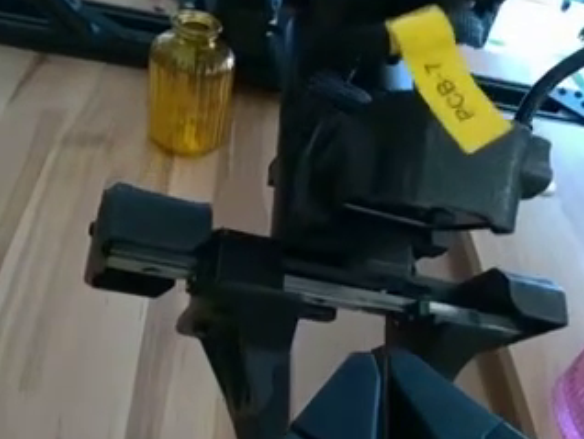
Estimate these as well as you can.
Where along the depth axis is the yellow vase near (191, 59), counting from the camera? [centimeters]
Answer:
41.7 cm
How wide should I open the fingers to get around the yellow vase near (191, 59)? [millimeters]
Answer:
59 mm
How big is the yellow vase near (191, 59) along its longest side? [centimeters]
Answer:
10.3 cm
